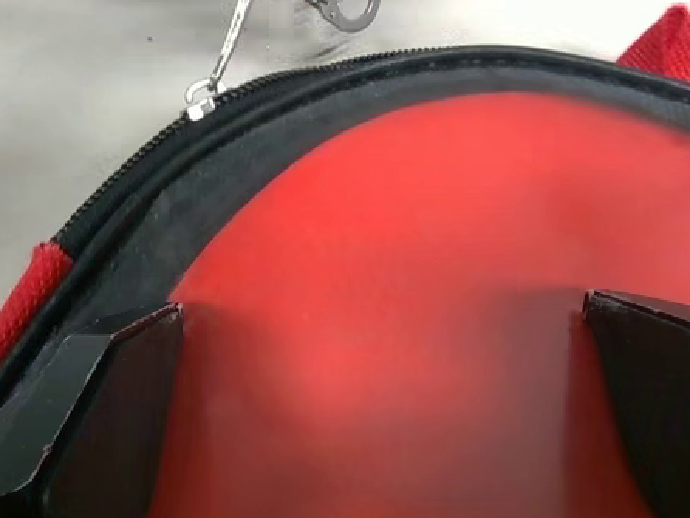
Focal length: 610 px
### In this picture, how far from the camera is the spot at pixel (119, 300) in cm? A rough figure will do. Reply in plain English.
It's roughly 10 cm from the lens.

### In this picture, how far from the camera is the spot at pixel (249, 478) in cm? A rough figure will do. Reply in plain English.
It's roughly 9 cm from the lens.

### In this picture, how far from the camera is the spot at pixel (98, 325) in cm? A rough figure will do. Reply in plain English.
It's roughly 8 cm from the lens.

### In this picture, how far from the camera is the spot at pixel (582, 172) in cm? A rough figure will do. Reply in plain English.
It's roughly 12 cm from the lens.

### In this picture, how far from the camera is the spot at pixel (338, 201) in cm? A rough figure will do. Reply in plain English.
It's roughly 11 cm from the lens.

